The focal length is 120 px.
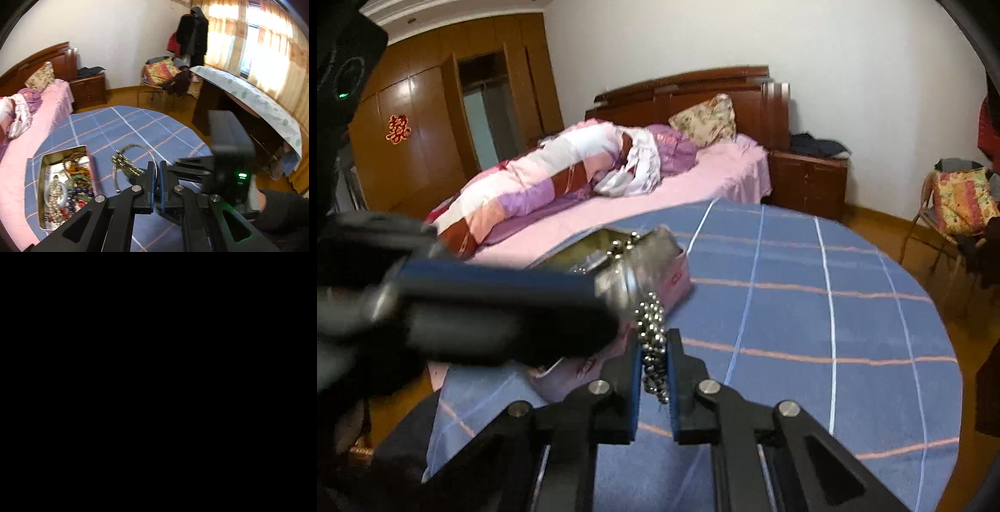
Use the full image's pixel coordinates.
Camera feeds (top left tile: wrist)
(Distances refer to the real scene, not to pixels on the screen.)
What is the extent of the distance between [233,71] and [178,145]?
5.730 ft

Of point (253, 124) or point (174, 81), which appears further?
point (174, 81)

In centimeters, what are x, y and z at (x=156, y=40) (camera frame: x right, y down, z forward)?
(1.9, -171.1, 169.4)

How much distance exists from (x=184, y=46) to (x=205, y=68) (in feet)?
2.602

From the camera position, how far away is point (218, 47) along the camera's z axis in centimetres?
137.5

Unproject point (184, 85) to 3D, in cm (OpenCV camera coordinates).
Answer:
(34.9, -58.1, 130.0)

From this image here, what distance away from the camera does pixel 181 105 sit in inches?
74.58

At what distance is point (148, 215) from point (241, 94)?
100.2cm

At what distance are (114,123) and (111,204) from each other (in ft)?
1.177

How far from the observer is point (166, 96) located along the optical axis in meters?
1.331

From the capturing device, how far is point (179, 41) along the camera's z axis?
4.687ft

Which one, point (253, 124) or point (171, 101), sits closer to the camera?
point (253, 124)

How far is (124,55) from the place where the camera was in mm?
1657

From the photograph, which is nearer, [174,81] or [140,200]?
[140,200]

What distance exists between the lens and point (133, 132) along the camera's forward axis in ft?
1.239

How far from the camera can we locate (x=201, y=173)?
0.143 metres

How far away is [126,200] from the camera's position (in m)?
0.066
